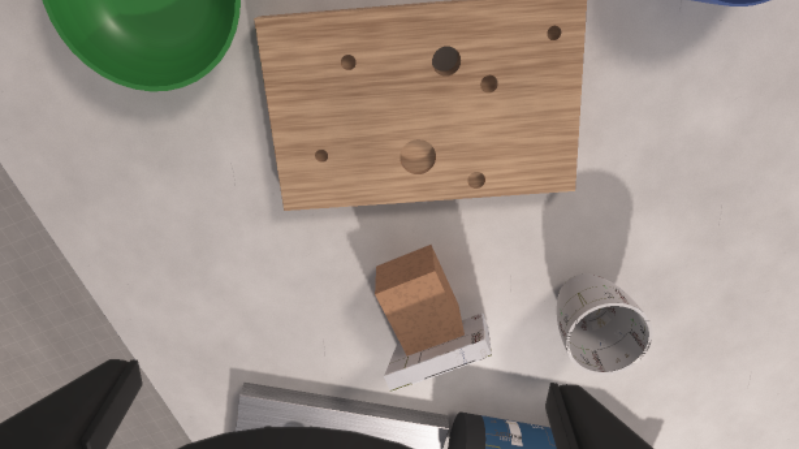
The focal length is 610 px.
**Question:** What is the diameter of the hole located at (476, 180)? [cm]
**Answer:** 1

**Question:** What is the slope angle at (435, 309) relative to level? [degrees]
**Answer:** 0

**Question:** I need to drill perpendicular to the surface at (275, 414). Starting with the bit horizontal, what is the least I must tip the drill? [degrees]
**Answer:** 90

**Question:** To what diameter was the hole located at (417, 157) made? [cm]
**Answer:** 2

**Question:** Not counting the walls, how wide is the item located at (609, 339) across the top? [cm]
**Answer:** 5

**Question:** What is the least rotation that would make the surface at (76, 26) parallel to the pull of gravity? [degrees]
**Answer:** 30

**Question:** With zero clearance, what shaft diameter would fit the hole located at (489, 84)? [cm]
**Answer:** 1

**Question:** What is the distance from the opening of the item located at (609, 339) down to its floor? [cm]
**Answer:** 6

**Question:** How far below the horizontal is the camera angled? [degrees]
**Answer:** 68

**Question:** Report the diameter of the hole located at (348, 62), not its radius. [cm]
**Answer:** 1

